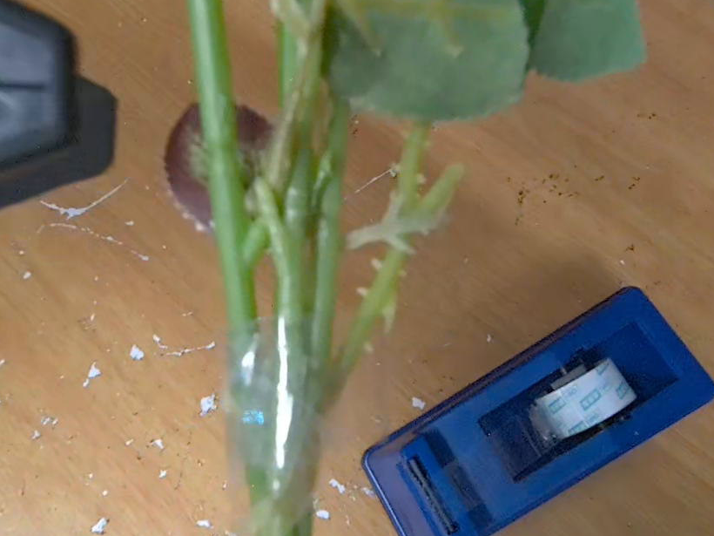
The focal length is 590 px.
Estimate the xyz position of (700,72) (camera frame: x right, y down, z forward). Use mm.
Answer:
(242, -131, 466)

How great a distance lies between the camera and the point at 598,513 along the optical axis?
326 millimetres

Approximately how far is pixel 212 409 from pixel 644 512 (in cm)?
23.3

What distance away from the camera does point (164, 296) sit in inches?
13.17

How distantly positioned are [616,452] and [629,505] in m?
0.077

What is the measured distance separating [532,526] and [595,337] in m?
0.100

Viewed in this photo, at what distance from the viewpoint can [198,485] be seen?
0.299 m

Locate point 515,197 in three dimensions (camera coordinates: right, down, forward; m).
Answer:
(0.098, -0.042, 0.396)

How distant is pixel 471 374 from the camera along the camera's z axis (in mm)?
345

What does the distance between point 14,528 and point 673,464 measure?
35.1 cm

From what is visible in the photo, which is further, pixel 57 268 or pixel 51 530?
pixel 57 268

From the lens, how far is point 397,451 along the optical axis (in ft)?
0.901

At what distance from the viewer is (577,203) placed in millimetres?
402

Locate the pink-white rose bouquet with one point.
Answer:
[213, 122]

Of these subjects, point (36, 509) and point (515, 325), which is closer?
point (36, 509)

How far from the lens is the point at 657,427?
0.277 metres

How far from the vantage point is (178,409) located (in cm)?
31.1

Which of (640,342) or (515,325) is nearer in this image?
(640,342)
